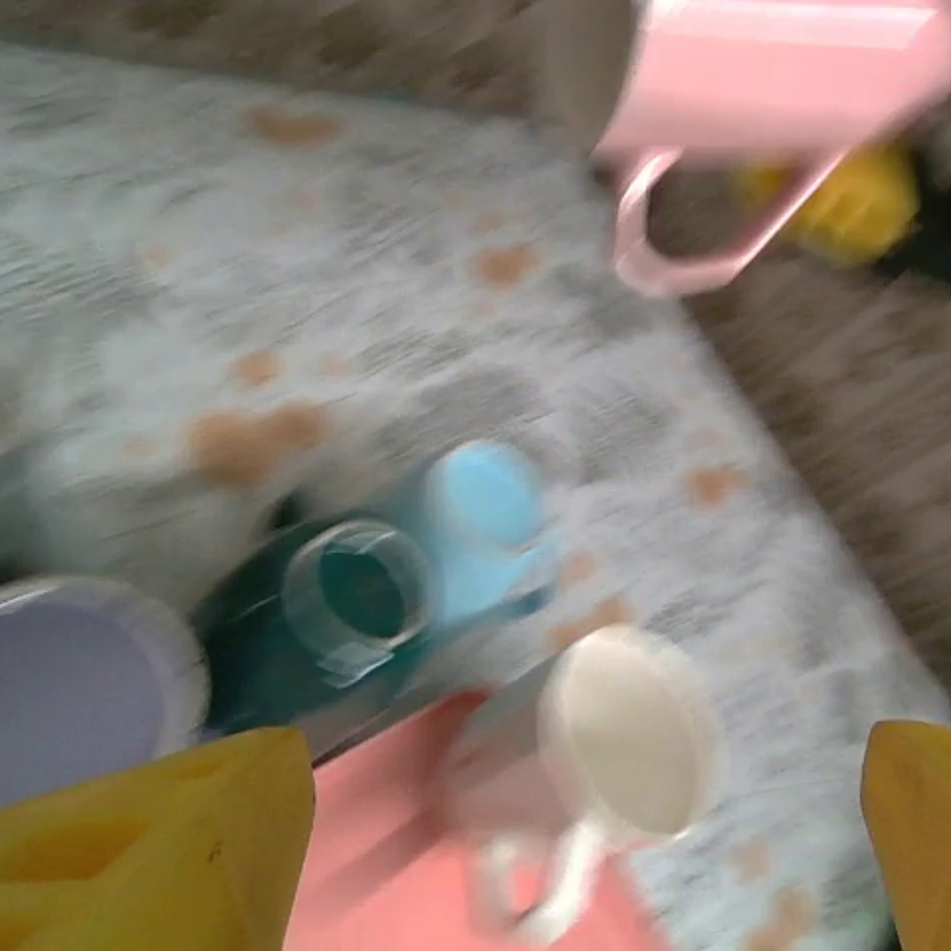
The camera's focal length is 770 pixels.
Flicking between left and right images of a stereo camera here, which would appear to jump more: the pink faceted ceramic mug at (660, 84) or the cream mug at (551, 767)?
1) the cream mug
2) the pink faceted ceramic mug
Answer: 2) the pink faceted ceramic mug
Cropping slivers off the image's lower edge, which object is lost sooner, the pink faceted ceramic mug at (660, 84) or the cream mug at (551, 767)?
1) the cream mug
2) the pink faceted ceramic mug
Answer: 1) the cream mug
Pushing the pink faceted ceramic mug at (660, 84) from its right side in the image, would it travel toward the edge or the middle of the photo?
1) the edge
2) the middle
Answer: 2) the middle
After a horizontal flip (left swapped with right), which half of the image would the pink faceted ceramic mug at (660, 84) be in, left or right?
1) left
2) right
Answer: 1) left
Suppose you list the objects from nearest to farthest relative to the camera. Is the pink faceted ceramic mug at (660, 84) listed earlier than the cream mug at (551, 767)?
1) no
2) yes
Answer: 2) yes
